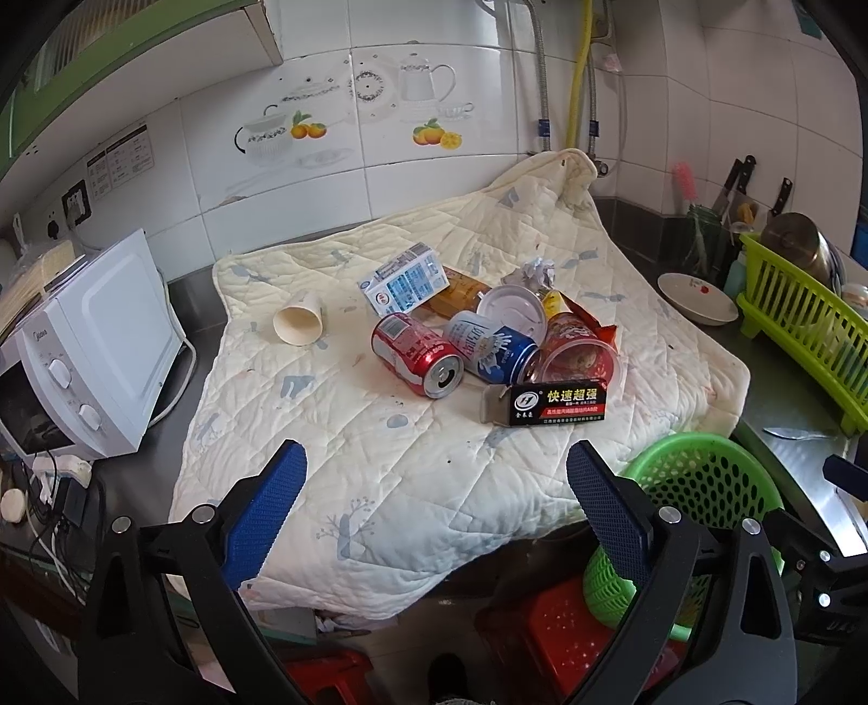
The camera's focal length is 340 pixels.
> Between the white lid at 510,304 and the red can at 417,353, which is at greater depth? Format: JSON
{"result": "white lid"}
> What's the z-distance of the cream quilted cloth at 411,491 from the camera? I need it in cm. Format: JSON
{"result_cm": 28.7}
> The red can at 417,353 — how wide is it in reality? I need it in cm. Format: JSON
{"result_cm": 6.4}
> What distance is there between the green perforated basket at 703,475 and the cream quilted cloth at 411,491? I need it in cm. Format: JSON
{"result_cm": 40.7}
